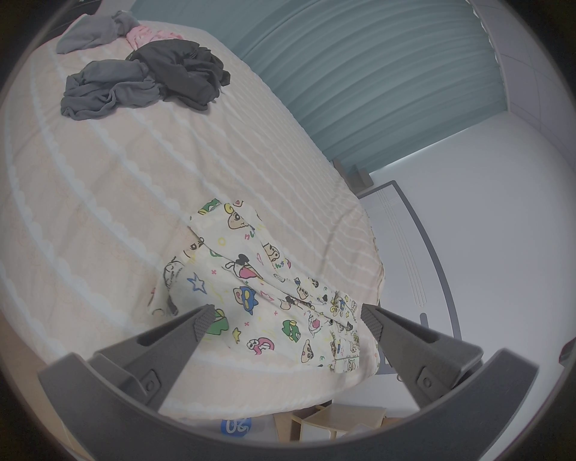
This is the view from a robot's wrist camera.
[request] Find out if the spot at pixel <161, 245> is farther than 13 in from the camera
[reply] no
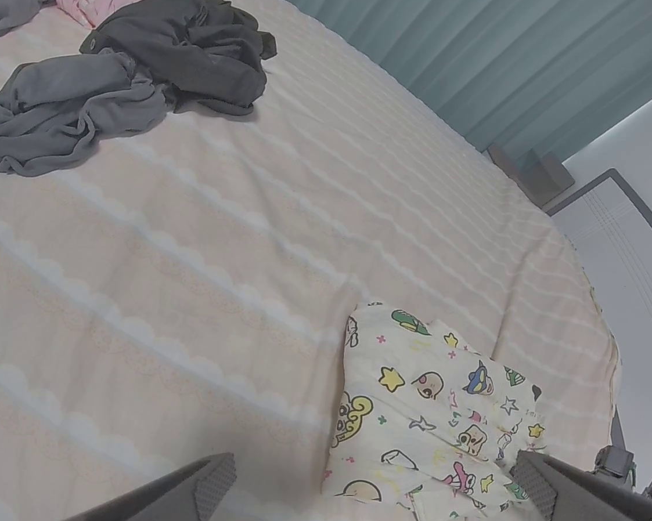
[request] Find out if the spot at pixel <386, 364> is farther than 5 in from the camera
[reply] yes
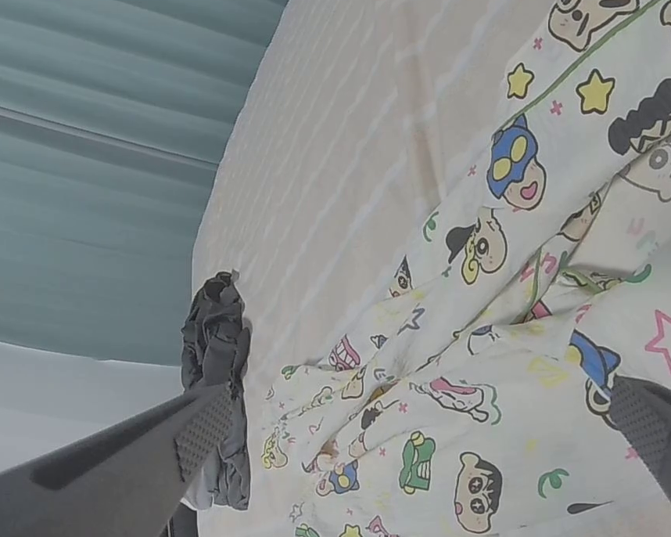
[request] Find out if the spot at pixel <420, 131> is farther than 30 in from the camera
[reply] no
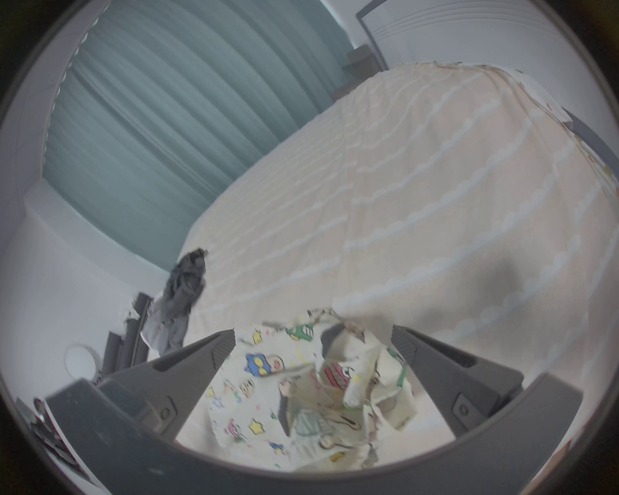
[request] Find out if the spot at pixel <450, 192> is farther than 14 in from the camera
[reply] no
